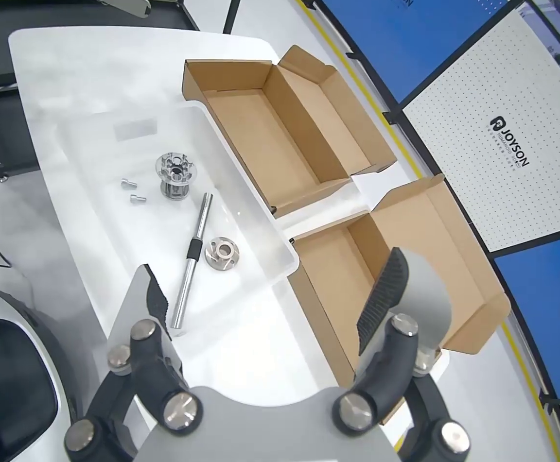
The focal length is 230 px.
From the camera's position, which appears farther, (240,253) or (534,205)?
(534,205)

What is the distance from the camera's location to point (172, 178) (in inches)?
13.38

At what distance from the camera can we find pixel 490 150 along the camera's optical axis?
1429 millimetres

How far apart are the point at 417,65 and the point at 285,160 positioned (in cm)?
174.7

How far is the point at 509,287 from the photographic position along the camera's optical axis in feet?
5.271

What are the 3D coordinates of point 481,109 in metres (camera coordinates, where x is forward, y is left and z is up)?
(1.401, -1.257, 0.759)

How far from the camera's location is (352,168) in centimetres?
56.0

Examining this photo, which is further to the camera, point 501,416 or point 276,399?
point 501,416

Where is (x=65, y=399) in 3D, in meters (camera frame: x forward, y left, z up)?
(0.451, 0.457, -0.358)

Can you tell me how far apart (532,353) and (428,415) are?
253.4 cm

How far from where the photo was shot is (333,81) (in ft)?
2.068

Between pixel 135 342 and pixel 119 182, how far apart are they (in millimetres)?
350

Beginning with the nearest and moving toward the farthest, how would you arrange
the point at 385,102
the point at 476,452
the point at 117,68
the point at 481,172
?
the point at 117,68
the point at 476,452
the point at 481,172
the point at 385,102

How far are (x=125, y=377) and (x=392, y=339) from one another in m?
0.089

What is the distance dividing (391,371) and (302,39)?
2.395 meters

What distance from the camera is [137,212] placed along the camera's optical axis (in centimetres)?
34.3

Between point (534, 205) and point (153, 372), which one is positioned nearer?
point (153, 372)

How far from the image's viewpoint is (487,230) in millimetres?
1566

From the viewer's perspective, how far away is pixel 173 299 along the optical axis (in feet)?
1.059

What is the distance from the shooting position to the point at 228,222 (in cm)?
40.2

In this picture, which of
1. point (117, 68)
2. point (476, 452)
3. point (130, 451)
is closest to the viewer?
point (130, 451)

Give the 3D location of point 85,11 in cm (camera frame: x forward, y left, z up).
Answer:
(55.5, 50.6, 57.6)

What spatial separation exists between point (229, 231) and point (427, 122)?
6.115 feet
